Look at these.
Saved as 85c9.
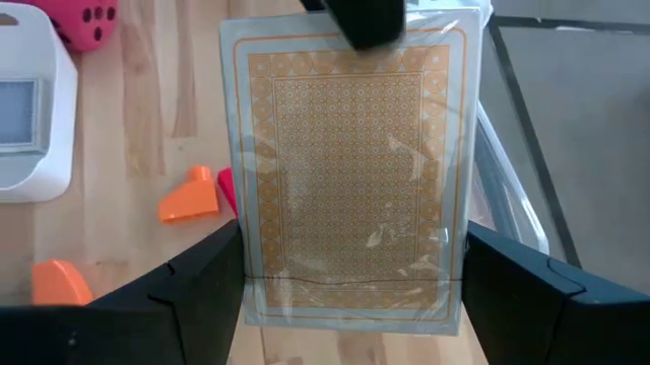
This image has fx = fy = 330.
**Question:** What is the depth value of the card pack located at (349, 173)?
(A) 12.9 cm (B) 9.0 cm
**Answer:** (B)

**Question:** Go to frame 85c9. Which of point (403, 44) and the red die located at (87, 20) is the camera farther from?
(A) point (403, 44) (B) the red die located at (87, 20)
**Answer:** (B)

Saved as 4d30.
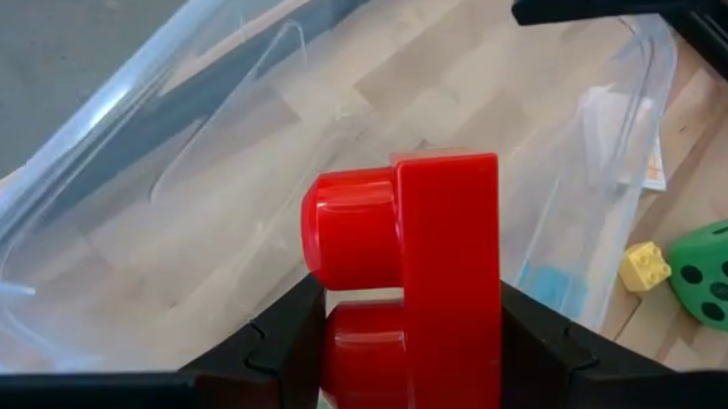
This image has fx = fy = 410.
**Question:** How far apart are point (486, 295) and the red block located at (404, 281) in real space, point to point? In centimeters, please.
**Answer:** 1.6 cm

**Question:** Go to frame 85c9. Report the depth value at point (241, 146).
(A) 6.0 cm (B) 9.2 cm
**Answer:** (B)

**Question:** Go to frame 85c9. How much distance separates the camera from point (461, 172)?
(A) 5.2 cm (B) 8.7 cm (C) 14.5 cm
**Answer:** (B)

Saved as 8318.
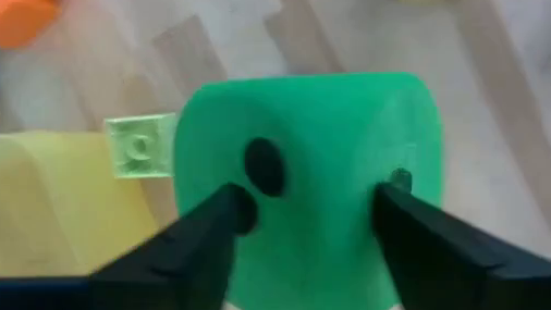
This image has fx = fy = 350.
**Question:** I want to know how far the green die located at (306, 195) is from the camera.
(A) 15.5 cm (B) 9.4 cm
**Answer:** (B)

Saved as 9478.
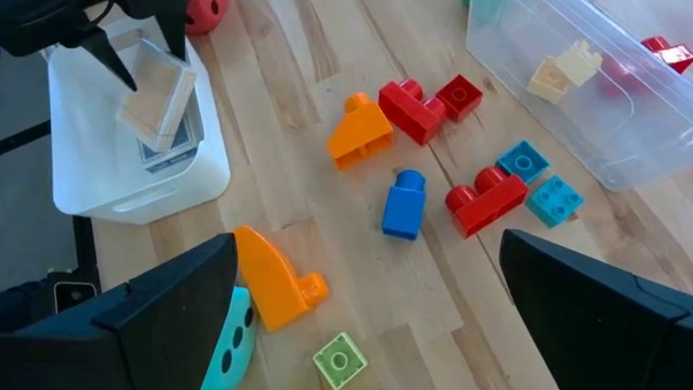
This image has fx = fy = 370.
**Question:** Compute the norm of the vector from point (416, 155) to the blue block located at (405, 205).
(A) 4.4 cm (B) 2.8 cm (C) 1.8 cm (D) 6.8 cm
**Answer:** (D)

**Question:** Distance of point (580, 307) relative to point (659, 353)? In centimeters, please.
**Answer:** 1.7 cm

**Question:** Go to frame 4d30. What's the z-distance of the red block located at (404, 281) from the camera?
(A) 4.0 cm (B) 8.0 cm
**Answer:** (B)

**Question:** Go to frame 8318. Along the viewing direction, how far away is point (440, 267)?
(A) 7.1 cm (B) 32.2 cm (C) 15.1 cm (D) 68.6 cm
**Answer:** (A)

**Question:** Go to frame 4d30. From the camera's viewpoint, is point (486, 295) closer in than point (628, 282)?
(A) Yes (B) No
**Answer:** (A)

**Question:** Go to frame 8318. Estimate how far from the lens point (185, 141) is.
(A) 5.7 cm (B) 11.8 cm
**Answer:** (B)

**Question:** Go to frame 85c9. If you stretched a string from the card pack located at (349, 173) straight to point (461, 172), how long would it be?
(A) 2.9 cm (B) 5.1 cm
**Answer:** (A)

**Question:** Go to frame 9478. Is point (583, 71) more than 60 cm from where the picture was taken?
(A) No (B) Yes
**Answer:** (A)

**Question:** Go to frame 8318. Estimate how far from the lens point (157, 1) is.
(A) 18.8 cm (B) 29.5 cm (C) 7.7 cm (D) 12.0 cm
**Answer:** (A)

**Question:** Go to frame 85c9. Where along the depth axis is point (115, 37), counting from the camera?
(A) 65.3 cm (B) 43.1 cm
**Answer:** (B)

